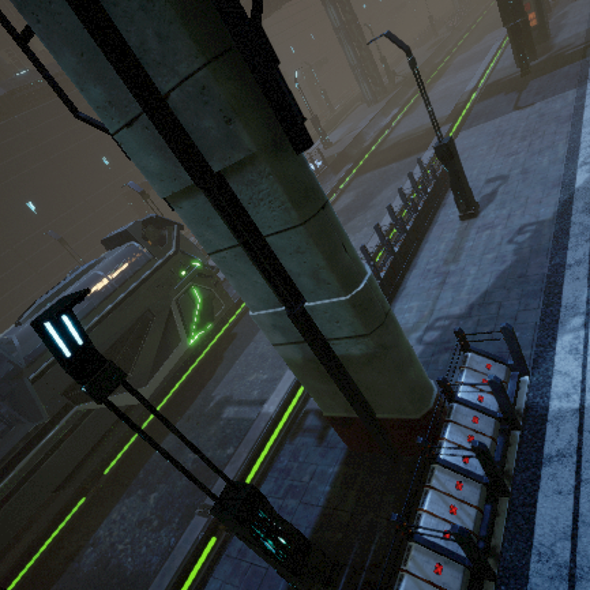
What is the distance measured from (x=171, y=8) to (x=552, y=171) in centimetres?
1266

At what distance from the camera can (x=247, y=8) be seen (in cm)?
3969

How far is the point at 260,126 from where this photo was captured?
188 inches

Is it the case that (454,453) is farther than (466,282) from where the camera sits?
No

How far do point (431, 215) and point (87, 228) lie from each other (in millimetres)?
26222

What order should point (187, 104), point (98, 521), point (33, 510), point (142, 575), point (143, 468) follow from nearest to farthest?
point (187, 104), point (142, 575), point (33, 510), point (98, 521), point (143, 468)

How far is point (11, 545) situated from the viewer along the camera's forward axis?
13806 mm

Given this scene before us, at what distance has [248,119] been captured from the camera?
472 cm

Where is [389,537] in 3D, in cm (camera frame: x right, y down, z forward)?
(149, 385, 650)

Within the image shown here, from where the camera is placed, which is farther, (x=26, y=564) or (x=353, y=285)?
(x=26, y=564)

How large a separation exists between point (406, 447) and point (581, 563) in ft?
9.67

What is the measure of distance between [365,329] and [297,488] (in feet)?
14.2

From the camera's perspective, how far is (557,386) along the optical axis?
22.9ft

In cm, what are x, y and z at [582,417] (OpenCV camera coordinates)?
(452, 193, 630)

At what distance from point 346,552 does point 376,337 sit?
3678mm

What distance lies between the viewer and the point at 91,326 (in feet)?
45.7

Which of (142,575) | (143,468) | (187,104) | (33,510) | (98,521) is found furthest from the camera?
(143,468)

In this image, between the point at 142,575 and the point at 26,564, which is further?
the point at 26,564

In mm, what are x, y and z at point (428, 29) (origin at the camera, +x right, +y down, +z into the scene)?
(17515, -34077, 57724)

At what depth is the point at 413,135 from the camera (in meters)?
29.0

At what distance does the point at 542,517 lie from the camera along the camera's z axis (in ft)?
18.0

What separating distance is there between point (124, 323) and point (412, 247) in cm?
951

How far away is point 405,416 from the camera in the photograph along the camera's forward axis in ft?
21.9
